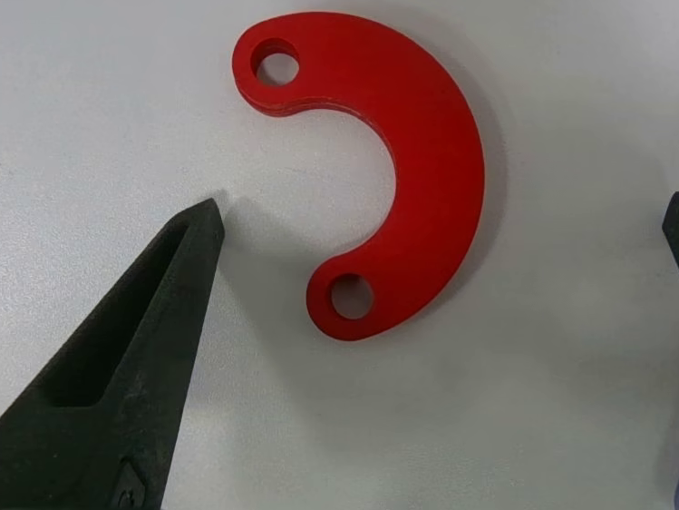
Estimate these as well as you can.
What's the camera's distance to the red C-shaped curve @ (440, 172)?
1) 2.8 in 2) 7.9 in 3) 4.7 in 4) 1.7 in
3) 4.7 in
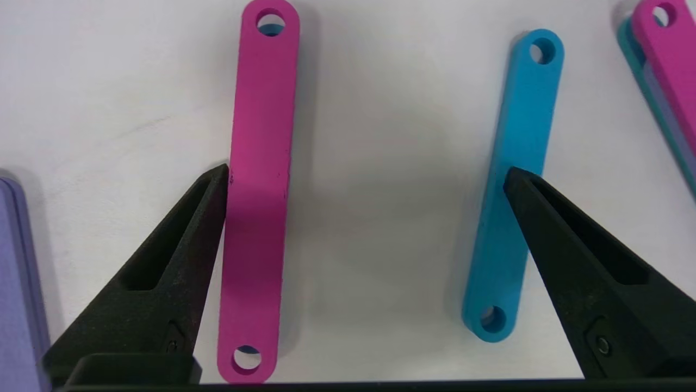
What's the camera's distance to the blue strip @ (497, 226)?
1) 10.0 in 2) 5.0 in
2) 5.0 in
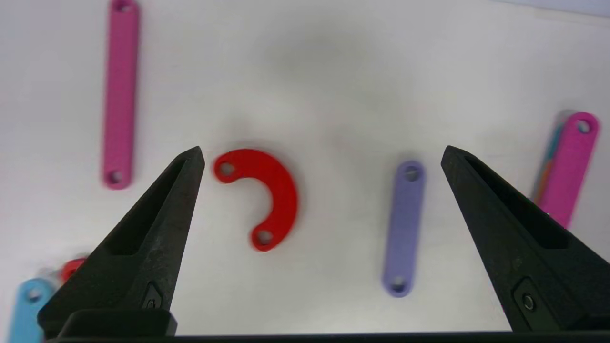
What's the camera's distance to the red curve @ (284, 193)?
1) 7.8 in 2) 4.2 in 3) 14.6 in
1) 7.8 in
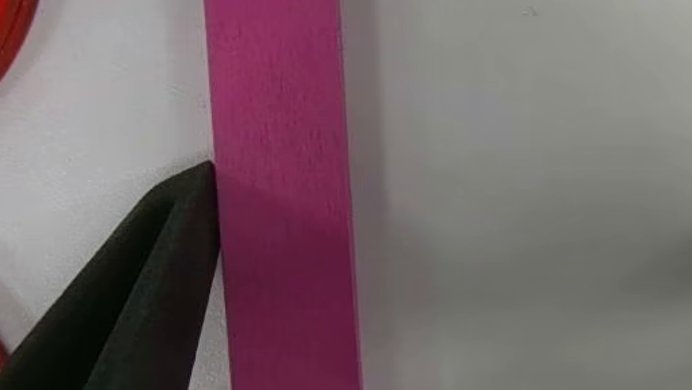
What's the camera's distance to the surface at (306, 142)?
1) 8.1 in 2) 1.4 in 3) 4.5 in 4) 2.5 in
3) 4.5 in
